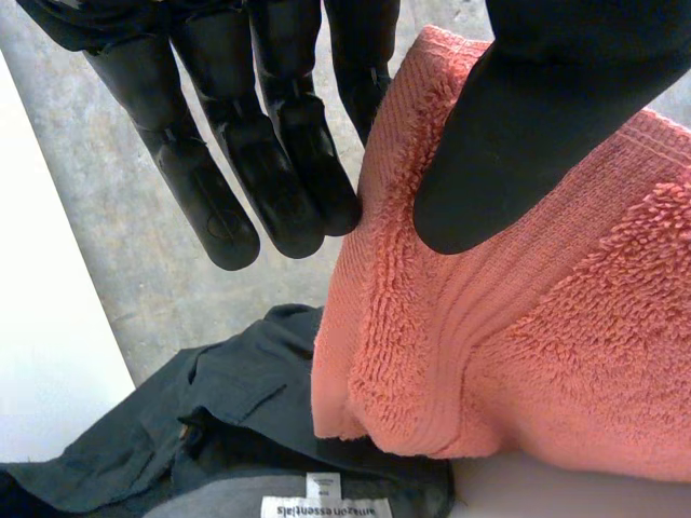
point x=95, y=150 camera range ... 576 millimetres
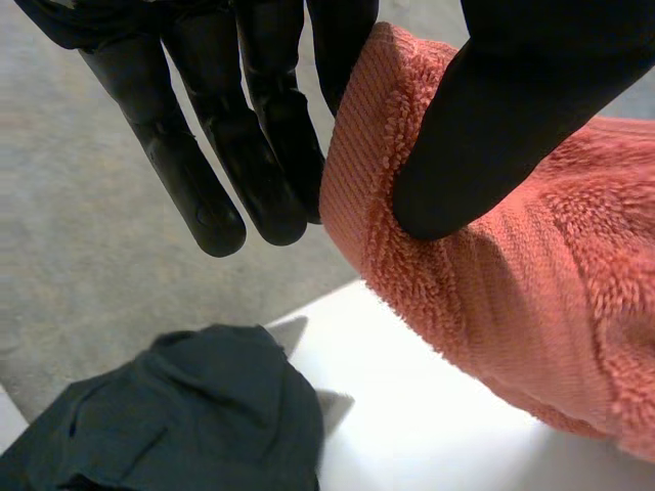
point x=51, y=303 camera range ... 557 millimetres
